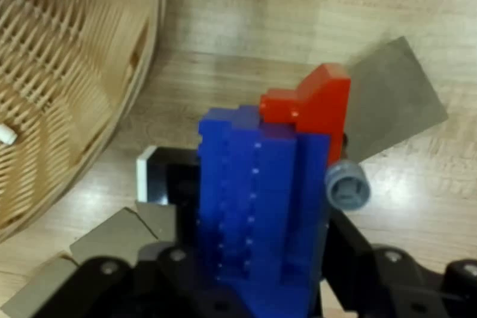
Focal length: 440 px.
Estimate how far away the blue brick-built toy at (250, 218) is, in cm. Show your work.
Physical size ≈ 3.9 cm
Endpoints: (198, 217), (326, 221)
Size in pixels = sqrt((326 - 198)^2 + (221 - 217)^2) = 128 px
Distance from the camera = focal length * physical size / size in pixels = 440 * 3.9 / 128 = 13.4 cm
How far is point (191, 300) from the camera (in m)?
0.096
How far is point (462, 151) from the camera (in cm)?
20.8
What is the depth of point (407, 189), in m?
0.218
